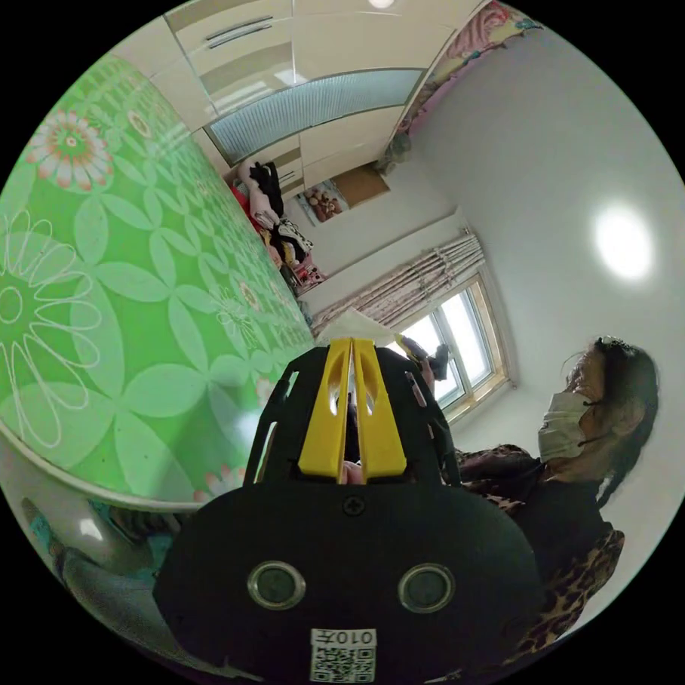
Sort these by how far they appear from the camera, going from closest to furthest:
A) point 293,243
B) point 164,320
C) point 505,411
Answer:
point 164,320, point 293,243, point 505,411

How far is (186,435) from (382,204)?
2883 millimetres

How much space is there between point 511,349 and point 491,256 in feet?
4.974

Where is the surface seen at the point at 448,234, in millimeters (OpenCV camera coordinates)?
(1373, -1404, 2336)

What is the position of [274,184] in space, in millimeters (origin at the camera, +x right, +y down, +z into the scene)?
(-467, -1090, 1179)

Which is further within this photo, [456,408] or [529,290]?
[456,408]

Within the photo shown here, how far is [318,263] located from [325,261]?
85 mm

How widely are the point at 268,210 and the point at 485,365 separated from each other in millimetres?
3763

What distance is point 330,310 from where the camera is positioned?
2.311 meters

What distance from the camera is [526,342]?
2.333 meters

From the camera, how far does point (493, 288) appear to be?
2464mm

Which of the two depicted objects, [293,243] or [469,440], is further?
[469,440]

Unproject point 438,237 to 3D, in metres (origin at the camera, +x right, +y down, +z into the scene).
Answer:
(1.222, -1.338, 2.338)

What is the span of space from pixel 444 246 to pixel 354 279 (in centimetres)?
120.2

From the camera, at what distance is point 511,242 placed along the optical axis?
1.805m

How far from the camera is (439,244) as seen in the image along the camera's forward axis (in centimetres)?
235.5

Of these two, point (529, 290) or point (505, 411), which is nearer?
point (529, 290)

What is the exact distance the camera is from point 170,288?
14.7 cm

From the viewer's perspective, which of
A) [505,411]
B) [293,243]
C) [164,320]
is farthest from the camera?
[505,411]

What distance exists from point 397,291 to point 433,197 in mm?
1510

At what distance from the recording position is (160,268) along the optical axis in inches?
5.50

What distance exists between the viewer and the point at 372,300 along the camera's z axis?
7.467 feet

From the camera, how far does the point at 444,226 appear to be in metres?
2.317
